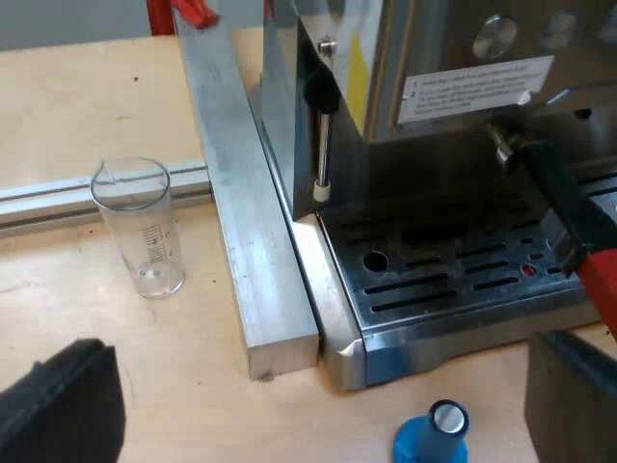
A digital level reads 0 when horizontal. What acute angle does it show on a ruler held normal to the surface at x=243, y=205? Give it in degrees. 90 degrees
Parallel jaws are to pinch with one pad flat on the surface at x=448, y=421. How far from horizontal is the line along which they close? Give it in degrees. 88 degrees
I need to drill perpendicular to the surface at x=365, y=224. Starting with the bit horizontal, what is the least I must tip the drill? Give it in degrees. 88 degrees
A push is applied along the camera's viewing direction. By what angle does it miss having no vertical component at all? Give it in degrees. 51 degrees
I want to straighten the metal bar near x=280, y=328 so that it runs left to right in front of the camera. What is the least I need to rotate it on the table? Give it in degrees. 75 degrees
